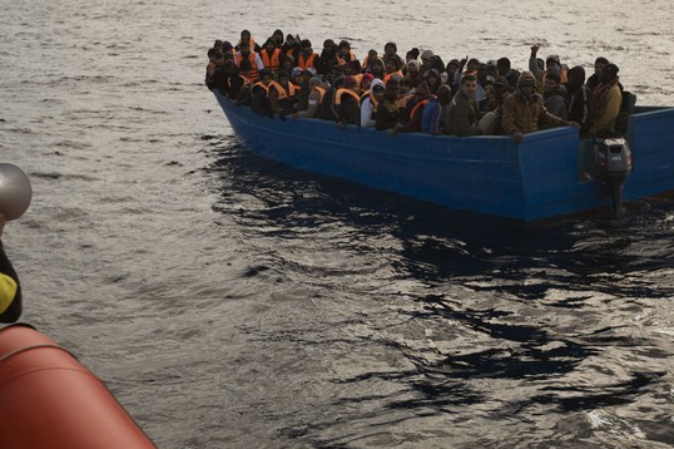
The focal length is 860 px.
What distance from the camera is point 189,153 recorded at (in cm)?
2106

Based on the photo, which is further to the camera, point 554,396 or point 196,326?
point 196,326

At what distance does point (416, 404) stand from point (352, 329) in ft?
6.10

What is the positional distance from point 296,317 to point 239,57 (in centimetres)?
1115

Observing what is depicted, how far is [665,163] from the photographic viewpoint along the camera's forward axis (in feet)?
44.2

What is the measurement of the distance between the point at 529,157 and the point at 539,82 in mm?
2527

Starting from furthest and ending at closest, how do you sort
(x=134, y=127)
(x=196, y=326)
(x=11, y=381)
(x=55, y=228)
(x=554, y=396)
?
(x=134, y=127), (x=55, y=228), (x=196, y=326), (x=554, y=396), (x=11, y=381)

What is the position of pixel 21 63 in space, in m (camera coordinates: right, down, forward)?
(-17.77, -9.08, 47.75)

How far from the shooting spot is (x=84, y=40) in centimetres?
6960

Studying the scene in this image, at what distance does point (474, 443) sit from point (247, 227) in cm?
743

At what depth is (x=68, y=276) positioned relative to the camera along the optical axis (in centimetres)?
1143

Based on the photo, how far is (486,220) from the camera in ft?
41.8

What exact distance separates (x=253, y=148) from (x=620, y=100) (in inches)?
365

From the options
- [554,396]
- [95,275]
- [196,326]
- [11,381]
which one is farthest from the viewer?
[95,275]

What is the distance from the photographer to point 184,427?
730 centimetres

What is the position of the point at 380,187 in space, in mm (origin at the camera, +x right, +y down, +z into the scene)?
(729, -631, 14759)

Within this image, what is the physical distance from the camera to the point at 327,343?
29.7 ft

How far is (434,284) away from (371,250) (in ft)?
5.32

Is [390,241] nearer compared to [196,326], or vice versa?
[196,326]

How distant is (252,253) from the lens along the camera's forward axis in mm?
12324

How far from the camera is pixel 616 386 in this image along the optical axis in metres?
7.91

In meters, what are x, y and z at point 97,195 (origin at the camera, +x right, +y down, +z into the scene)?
(-4.62, -0.57, 16.43)

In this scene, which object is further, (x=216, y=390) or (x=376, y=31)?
(x=376, y=31)
